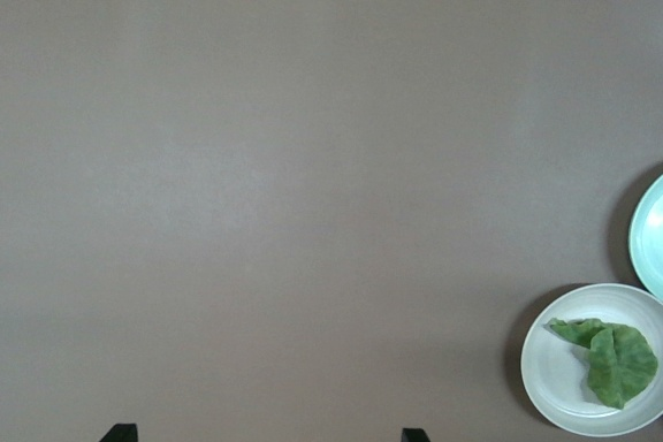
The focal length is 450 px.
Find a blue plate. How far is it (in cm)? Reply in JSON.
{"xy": [646, 227], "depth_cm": 54.4}
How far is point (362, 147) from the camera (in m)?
0.582
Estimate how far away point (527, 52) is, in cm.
54.9
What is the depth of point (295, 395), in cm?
62.8
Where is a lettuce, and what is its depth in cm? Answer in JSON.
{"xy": [623, 363], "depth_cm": 56.0}
